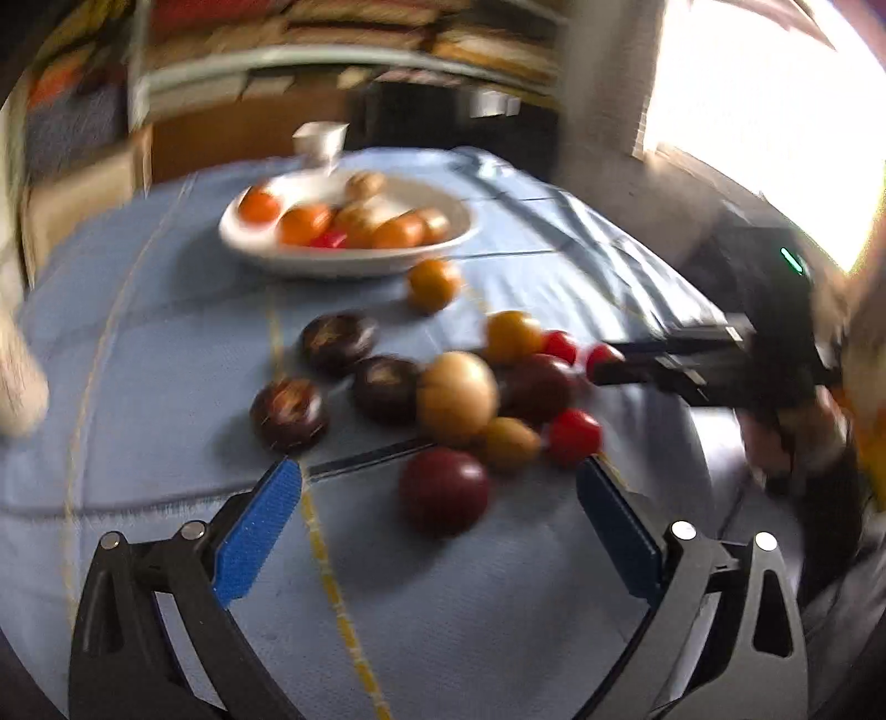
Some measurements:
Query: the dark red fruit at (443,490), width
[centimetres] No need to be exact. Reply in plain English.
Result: The span of the dark red fruit at (443,490) from edge to edge is 4cm.
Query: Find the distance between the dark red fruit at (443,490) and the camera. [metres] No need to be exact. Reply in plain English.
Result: Seen from the camera, the dark red fruit at (443,490) lies at a depth of 0.12m.
